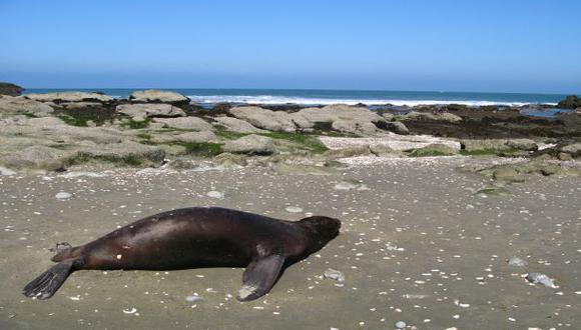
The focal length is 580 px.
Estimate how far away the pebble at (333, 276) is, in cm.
775.8
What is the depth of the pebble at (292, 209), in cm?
1190.6
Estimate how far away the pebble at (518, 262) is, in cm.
842.2
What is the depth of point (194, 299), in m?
6.873
